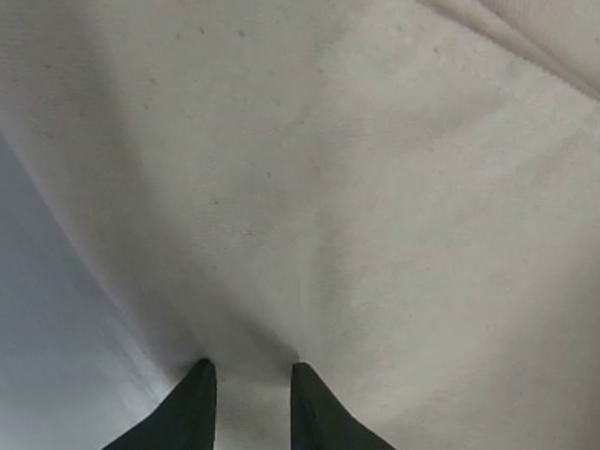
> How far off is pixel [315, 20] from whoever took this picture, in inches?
Approximately 4 in.
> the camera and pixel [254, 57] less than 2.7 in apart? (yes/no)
No.
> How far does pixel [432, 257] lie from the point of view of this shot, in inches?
Approximately 5 in.
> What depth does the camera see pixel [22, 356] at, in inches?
Approximately 5 in.
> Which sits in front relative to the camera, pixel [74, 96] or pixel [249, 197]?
Pixel [74, 96].
